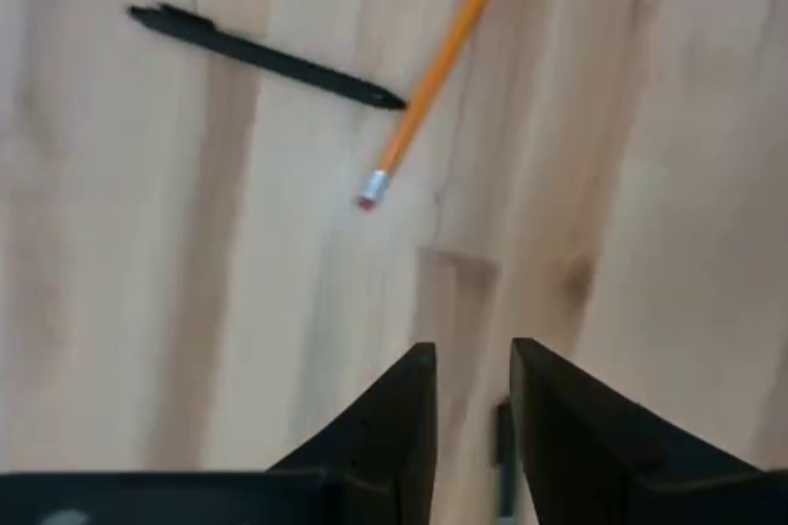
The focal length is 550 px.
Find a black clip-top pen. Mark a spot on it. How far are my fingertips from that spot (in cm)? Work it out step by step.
Where the fingertips would meet: at (471, 365), depth ≈ 11.0 cm
Black clip-top pen: at (166, 19), depth ≈ 26.3 cm
Forward = object depth - fingertip depth = 26.3 - 11.0 = 15.3 cm
Right of the fingertips ≈ -13.3 cm
Down from the fingertips ≈ -14.0 cm
Distance = sqrt(forward^2 + right^2 + down^2) = sqrt(15.3^2 + (-13.3)^2 + (-14.0)^2) = 24.6 cm
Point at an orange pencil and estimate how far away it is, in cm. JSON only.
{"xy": [378, 184], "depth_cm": 26.1}
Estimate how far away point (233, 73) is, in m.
0.267
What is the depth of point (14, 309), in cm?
30.4
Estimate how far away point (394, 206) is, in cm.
26.4
